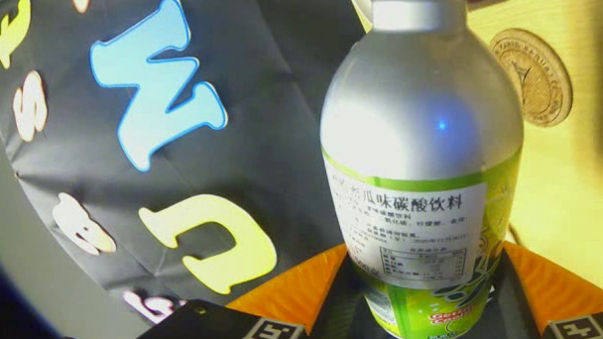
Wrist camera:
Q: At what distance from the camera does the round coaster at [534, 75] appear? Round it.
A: 20 centimeters
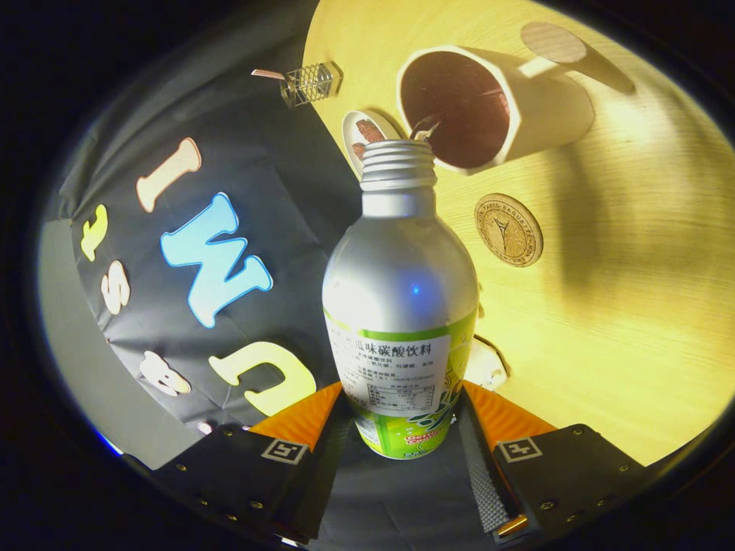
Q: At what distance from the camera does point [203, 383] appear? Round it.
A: 67 centimeters
